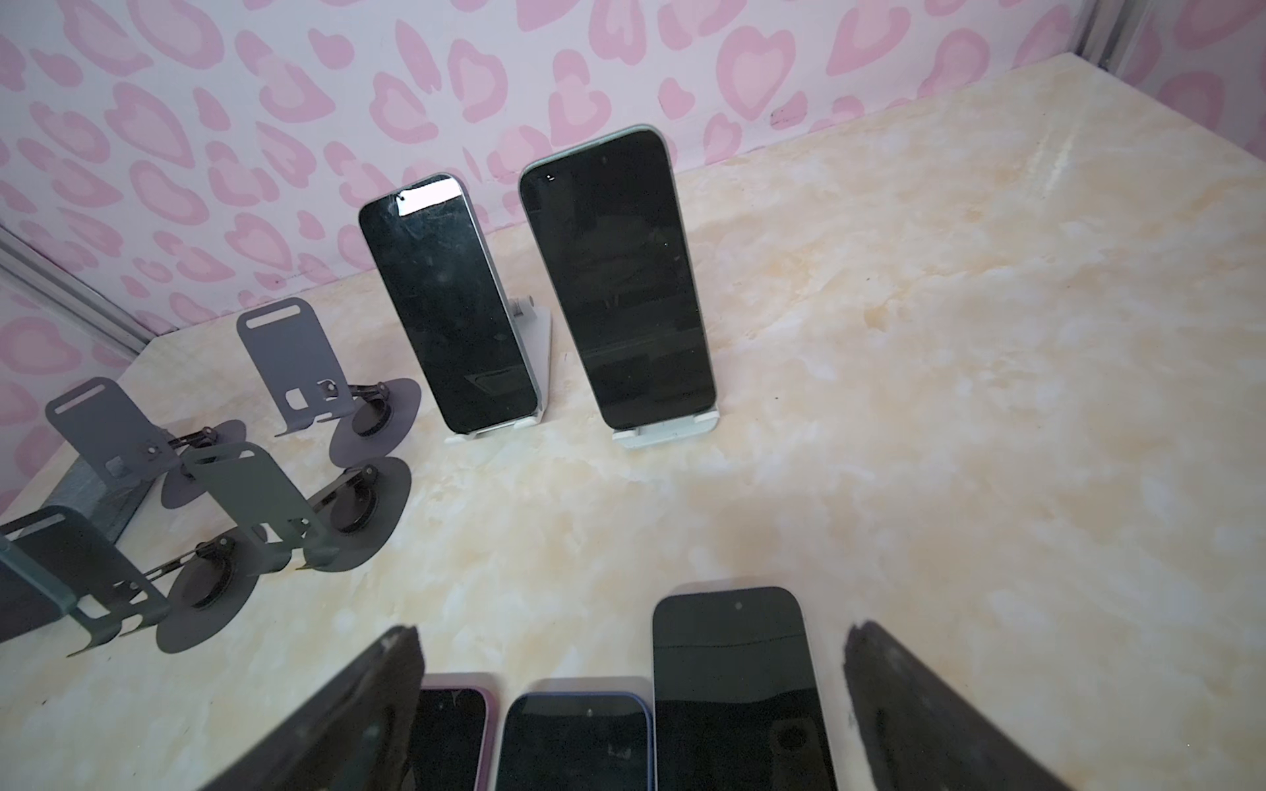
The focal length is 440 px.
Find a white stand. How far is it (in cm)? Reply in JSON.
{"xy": [696, 424], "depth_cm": 26.9}
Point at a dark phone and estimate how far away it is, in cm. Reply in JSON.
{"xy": [419, 226], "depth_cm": 26.6}
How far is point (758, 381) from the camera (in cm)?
28.8
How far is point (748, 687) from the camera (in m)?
0.190
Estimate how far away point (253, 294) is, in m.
0.616
